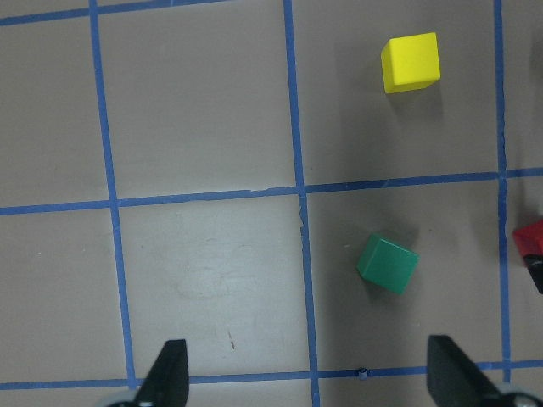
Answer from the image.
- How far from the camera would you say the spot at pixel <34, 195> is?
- Roughly 50.6 centimeters.
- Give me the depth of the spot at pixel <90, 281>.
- Roughly 51.2 centimeters.
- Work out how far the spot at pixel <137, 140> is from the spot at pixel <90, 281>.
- Roughly 19.3 centimeters.
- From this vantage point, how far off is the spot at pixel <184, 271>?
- Roughly 50.4 centimeters.
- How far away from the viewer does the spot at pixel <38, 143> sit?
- Roughly 50.0 centimeters.
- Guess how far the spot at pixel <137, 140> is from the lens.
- Roughly 49.3 centimeters.
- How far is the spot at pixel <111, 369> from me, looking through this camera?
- Roughly 52.0 centimeters.
